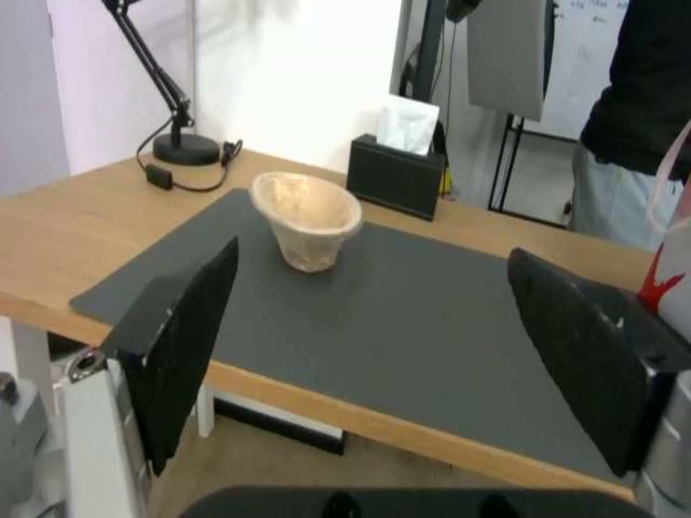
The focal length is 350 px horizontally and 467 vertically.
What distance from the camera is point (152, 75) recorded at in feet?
2.514

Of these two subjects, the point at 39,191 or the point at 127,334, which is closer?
the point at 127,334

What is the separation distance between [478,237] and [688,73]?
0.844 m

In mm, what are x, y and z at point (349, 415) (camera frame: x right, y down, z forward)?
(5, 106, 319)

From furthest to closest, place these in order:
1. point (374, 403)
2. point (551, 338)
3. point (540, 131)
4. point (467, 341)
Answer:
point (540, 131) > point (467, 341) > point (374, 403) > point (551, 338)

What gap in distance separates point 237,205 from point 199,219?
87mm

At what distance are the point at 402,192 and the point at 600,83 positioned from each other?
7.949 feet

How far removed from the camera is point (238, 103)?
949mm

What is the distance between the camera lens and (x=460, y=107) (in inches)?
118.85

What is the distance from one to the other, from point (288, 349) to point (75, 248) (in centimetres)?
31.1

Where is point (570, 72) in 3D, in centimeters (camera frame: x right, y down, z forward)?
(157.2, -98.2, 239.4)

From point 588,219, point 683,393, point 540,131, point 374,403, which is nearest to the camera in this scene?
point 683,393

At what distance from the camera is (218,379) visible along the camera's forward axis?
33.8cm

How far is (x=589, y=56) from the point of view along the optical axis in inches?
91.81

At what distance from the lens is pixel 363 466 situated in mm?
1264

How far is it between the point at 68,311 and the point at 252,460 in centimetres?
97.6

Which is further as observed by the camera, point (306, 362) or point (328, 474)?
point (328, 474)

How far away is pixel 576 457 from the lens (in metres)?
0.318

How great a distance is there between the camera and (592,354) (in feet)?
0.290

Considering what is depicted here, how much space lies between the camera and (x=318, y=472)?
48.05 inches

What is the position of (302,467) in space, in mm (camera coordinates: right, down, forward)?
(-145, 545, 1223)

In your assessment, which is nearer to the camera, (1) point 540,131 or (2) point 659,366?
(2) point 659,366
